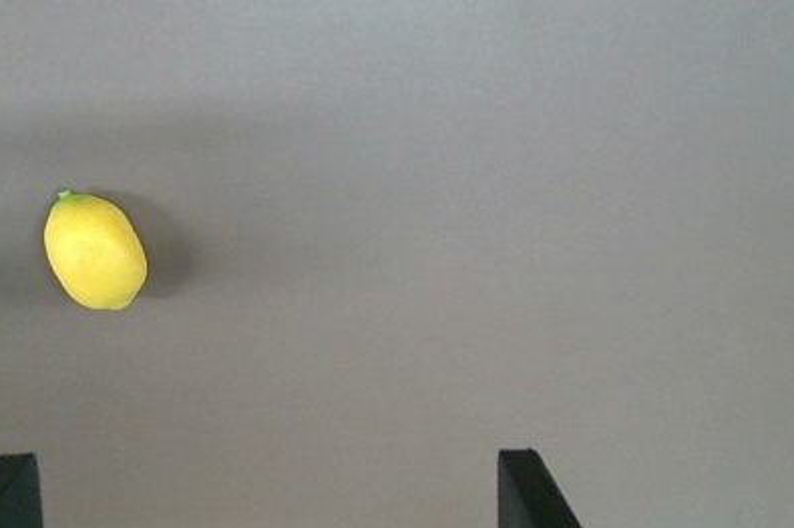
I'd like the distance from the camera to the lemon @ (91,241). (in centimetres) 52.2 centimetres
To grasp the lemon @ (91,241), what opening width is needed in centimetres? 6.3 centimetres
